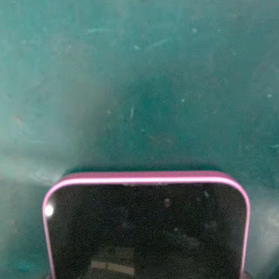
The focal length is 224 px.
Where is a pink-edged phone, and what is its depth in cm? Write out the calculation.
Location: (146, 241)
Edges: (51, 267), (242, 267)
Size in the image = 242 - 51 = 191 px
Actual size ~ 7.3 cm
Distance = focal length * actual size / size in the image = 224 * 7.3 / 191 = 8.6 cm
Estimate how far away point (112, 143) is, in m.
0.08
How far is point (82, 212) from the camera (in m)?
0.08
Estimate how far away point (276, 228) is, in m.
0.09
